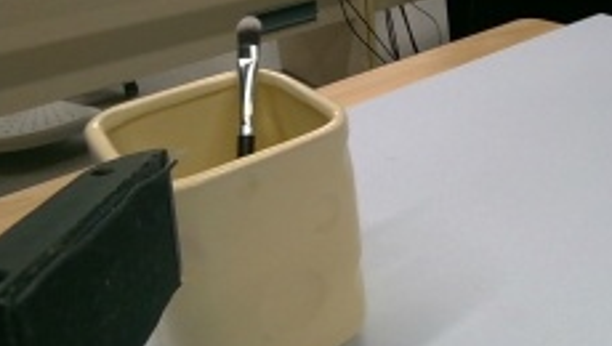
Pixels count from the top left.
Which is nearest the camera out of the spot at (x=530, y=35) and the spot at (x=363, y=179)?
(A) the spot at (x=530, y=35)
(B) the spot at (x=363, y=179)
(B)
Checking: how far is the spot at (x=437, y=323) from the spot at (x=11, y=216)?
(A) 19 cm
(B) 31 cm
(B)
distance from camera to the spot at (x=437, y=323)?
(A) 26 cm
(B) 14 cm
(C) 7 cm
(A)
How far into the scene is the spot at (x=86, y=27), counting from the camera?
(A) 135 cm
(B) 69 cm
(A)
Depth-wise, which is further back, the spot at (x=11, y=216) or the spot at (x=296, y=331)?
(A) the spot at (x=11, y=216)
(B) the spot at (x=296, y=331)
(A)
How far is the spot at (x=105, y=46) from where the picture was taken?
(A) 139 cm
(B) 296 cm
(A)
